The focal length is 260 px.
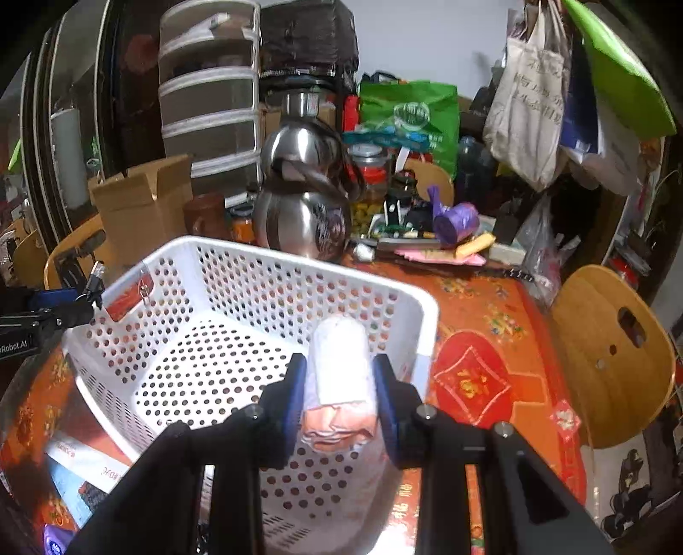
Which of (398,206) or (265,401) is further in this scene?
(398,206)

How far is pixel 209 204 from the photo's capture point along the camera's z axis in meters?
0.416

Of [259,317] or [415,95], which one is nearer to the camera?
[259,317]

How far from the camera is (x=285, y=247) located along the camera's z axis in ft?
1.194

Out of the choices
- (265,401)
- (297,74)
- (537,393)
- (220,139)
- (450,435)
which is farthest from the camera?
(297,74)

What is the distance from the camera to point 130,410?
0.200 m

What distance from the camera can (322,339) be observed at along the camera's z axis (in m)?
0.124

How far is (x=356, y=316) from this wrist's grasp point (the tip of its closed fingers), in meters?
0.126

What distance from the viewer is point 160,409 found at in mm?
222

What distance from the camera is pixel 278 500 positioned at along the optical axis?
6.70 inches

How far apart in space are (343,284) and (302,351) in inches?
4.18

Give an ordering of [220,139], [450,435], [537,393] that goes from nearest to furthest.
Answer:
[450,435] → [537,393] → [220,139]

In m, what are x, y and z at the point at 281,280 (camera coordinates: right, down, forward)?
(-0.060, -0.013, 0.268)

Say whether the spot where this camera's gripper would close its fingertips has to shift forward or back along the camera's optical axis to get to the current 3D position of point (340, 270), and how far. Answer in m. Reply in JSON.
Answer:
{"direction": "forward", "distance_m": 0.109}

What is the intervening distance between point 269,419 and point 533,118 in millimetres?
761

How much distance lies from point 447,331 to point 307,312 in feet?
0.658

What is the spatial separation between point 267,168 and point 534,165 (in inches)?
24.66

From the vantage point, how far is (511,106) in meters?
0.430

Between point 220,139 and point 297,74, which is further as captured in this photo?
point 297,74

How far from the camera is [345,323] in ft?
0.434

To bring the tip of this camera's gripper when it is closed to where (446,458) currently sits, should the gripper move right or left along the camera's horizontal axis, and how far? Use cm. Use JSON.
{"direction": "right", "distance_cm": 2.8}

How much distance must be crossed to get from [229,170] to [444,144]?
0.748m

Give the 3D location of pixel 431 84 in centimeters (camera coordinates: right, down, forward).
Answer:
(32.9, -74.1, 67.4)

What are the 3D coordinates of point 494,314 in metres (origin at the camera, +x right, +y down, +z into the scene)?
(0.252, 0.035, 0.374)

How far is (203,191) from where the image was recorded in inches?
18.63

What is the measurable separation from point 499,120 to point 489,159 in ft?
1.240

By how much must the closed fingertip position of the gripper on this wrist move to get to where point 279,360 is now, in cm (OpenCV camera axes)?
(-6.9, 4.2, 16.2)
